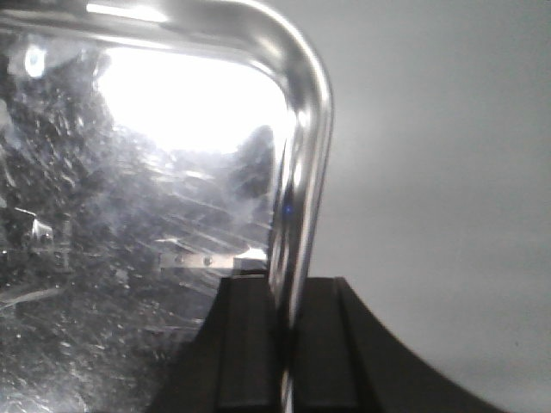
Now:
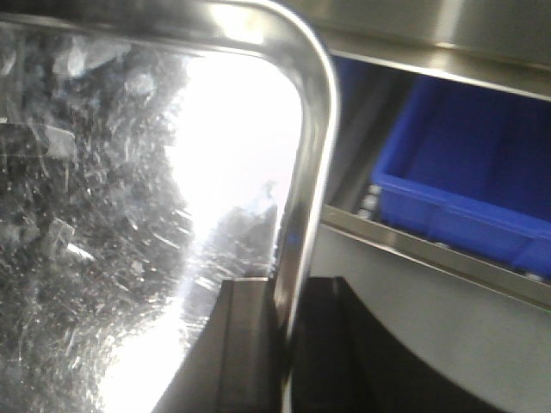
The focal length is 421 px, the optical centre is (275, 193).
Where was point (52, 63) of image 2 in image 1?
[7, 62]
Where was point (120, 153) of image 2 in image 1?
[92, 159]
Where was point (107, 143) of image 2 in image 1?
[77, 148]
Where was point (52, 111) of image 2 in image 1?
[13, 115]
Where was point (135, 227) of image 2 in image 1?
[116, 234]
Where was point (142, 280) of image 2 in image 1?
[128, 287]
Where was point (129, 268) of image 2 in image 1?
[113, 277]
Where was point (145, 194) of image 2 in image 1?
[125, 200]
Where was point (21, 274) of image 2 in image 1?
out of view
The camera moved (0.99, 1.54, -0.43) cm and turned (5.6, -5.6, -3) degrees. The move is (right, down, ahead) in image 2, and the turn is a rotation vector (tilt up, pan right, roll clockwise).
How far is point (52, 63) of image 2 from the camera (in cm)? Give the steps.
Same point in image 1: (7, 62)
Lens distortion: small
Without the rotation = (7, 62) rotated by (-5.6, 5.6, 3) degrees = (73, 100)
Disparity in y = 100 − 63 = 37 px
Pixels from centre = 100 − 193 = -93 px
Depth = (focal length × move down − pixels from centre × move ahead) ÷ disparity = (421 × 1.54 − (-93) × (-0.43)) ÷ 37 = (648.34 − 39.99) ÷ 37 = 608.35 ÷ 37 = 16.4 cm
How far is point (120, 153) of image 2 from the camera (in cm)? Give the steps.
Same point in image 1: (92, 159)
Lens distortion: small
Without the rotation = (92, 159) rotated by (-5.6, 5.6, 3) degrees = (141, 193)
Disparity in y = 193 − 153 = 40 px
Pixels from centre = 193 − 193 = 0 px
Depth = (focal length × move down − pixels from centre × move ahead) ÷ disparity = (421 × 1.54 − 0 × (-0.43)) ÷ 40 = (648.34 − 0) ÷ 40 = 648.34 ÷ 40 = 16.2 cm
